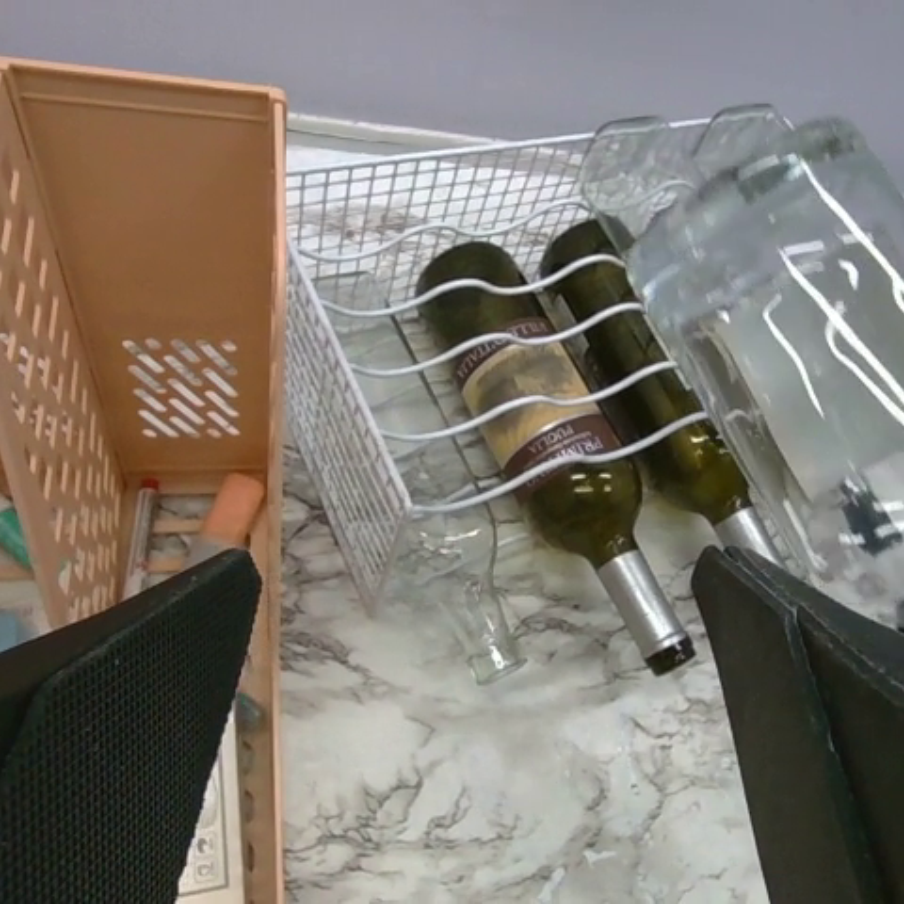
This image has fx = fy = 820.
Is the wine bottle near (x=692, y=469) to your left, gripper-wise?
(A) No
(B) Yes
(A)

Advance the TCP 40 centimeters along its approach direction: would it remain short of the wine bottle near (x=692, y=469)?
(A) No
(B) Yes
(A)

